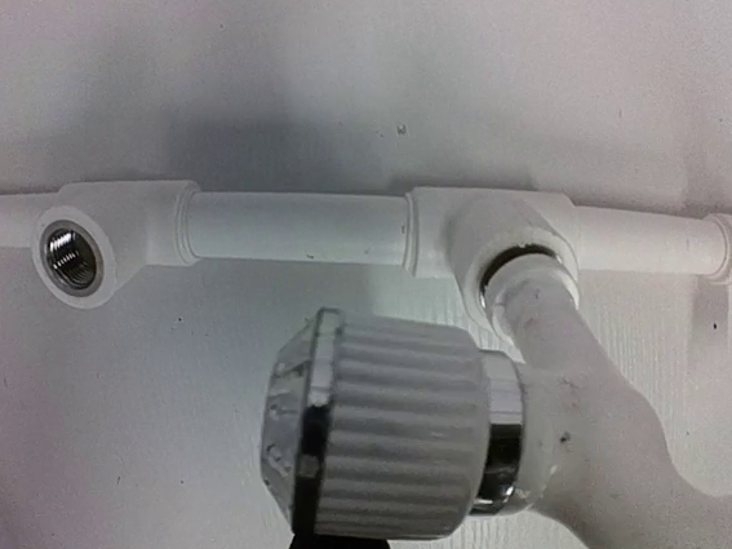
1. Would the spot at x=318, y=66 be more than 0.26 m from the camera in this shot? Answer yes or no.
No.
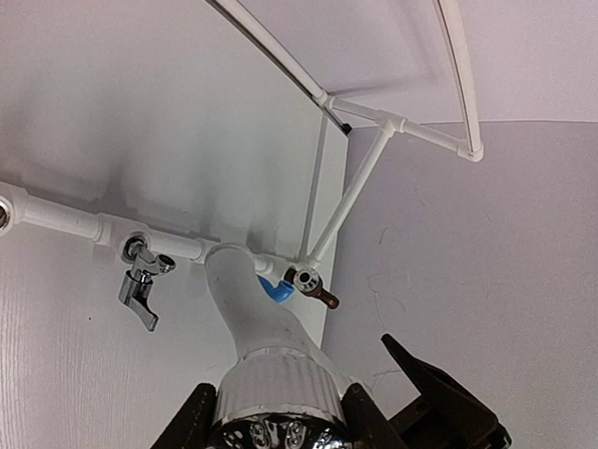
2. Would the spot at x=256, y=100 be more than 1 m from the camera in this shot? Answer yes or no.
No.
